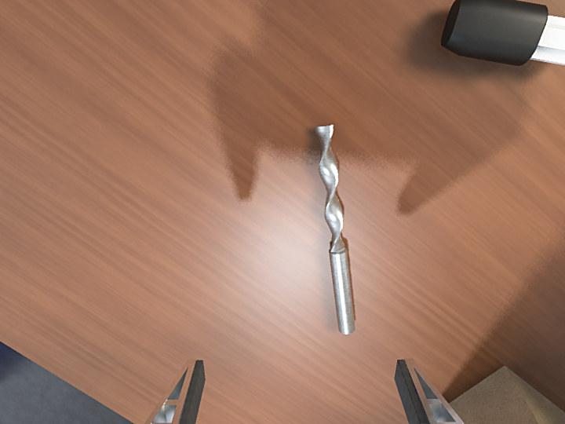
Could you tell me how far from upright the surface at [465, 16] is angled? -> 75 degrees
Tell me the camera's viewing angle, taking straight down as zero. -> 23 degrees
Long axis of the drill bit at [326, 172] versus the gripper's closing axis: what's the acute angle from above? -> 81 degrees
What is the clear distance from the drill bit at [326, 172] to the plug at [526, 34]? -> 4.2 cm
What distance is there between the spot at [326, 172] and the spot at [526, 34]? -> 7.2 cm
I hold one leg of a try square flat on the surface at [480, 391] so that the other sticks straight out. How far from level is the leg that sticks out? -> 0 degrees
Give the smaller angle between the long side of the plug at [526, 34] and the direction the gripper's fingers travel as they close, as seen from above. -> 10 degrees
